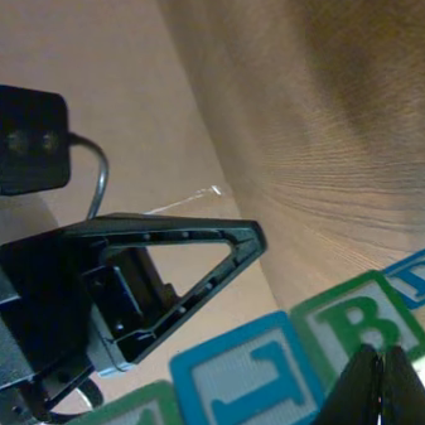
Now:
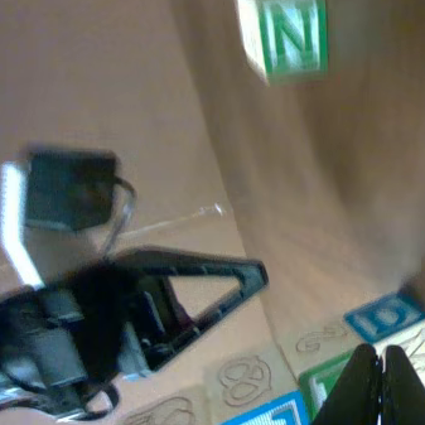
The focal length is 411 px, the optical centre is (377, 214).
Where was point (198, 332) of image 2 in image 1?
[185, 312]
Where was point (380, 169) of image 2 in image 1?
[408, 78]
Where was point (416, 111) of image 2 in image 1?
out of view
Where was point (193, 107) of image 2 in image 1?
[179, 81]
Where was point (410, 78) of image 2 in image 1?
out of view
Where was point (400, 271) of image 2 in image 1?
out of view
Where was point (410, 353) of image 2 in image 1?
out of view
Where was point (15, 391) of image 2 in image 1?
out of view
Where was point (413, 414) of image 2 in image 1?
on the gripper
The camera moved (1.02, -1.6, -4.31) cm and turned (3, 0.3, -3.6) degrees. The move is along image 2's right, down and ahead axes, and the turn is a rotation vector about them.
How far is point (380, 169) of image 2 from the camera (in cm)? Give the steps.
Match in image 1: (408, 78)
Lens distortion: small
Without the rotation = (408, 78) rotated by (-3, -0.3, 3.6) degrees = (413, 104)
Parallax in y = 104 − 169 = -65 px
Pixels from centre = 104 − 214 = -110 px
Depth = (focal length × move down − pixels from centre × move ahead) / parallax = (411 × (-1.6) − (-110) × (-4.31)) / (-65) = (-657.6 − 474.1) / (-65) = -1131.7 / (-65) = 17.4 cm
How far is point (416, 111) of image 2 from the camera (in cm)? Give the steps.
Match in image 1: out of view, so can't triangulate
Depth ≈ 13.5 cm
